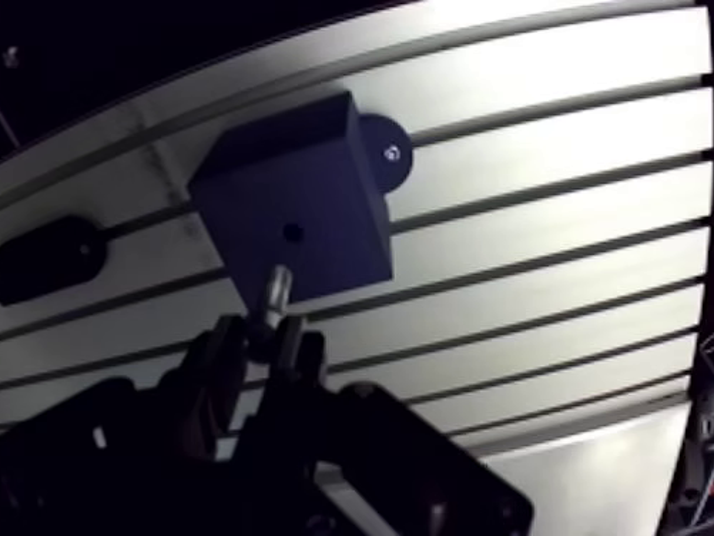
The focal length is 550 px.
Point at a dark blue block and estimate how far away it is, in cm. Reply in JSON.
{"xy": [284, 190], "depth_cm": 23.1}
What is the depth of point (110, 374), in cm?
39.9
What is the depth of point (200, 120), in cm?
28.7
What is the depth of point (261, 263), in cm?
25.2
